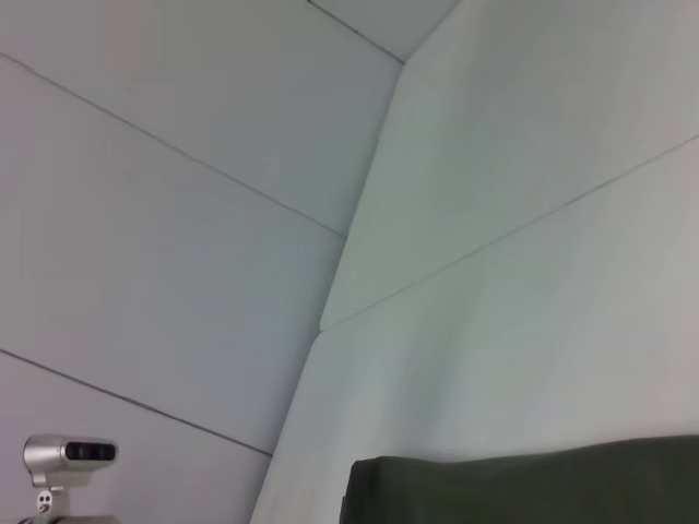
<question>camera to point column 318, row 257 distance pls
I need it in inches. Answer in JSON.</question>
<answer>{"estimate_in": 46.5}</answer>
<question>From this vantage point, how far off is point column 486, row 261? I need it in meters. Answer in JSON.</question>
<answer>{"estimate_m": 0.692}</answer>
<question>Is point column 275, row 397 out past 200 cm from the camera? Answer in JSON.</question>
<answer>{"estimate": false}</answer>
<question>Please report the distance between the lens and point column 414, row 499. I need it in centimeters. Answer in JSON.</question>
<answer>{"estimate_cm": 56.0}</answer>
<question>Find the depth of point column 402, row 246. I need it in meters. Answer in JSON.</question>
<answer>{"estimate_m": 0.929}</answer>
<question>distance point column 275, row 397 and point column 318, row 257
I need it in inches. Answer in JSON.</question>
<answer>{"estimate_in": 10.3}</answer>
